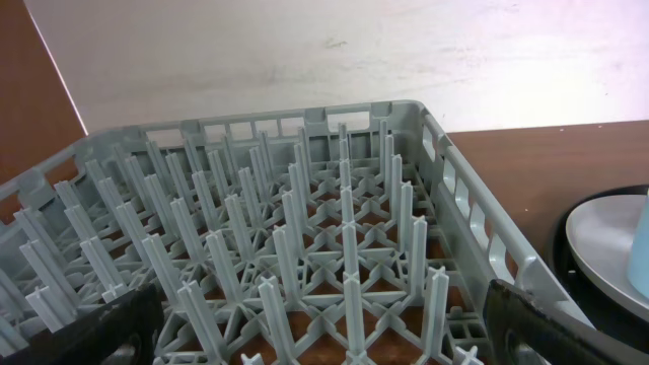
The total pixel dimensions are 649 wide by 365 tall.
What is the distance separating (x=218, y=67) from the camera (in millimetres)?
580

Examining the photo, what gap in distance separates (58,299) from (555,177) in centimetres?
59.1

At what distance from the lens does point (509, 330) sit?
8.3 centimetres

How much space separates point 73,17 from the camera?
55.7 centimetres

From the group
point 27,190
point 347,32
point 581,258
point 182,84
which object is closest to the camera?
point 581,258

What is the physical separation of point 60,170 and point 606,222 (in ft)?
2.204

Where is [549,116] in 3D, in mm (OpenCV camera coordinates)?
(397, -119, 578)

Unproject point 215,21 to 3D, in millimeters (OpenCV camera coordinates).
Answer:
(-182, -268, 542)

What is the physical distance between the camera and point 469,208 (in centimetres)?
29.5

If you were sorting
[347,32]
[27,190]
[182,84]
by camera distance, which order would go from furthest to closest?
[182,84] → [347,32] → [27,190]

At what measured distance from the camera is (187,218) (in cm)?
32.1

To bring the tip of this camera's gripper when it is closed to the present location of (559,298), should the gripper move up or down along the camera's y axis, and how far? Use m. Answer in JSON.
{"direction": "down", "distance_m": 0.027}

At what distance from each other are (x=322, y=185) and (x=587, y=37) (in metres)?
0.480

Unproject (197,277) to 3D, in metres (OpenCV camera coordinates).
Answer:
(-0.129, 0.095, 0.331)

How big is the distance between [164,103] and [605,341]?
689 mm

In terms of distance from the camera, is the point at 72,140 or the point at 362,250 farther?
the point at 72,140

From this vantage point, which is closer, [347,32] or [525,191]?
[525,191]

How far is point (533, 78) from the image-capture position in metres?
0.549

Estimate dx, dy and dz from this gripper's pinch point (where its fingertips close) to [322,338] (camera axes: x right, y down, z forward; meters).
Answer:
(-0.001, 0.091, 0.170)

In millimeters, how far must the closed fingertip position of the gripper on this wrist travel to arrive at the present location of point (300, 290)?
214

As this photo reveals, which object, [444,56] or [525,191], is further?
[444,56]

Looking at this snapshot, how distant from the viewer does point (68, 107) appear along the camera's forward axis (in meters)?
0.631

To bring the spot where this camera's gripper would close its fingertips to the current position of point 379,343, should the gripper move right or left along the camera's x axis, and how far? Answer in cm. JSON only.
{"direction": "right", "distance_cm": 4.4}

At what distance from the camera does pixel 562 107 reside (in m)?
0.569

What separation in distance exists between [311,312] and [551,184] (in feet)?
1.192

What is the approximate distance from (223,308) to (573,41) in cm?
62.9

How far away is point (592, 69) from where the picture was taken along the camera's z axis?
534 mm
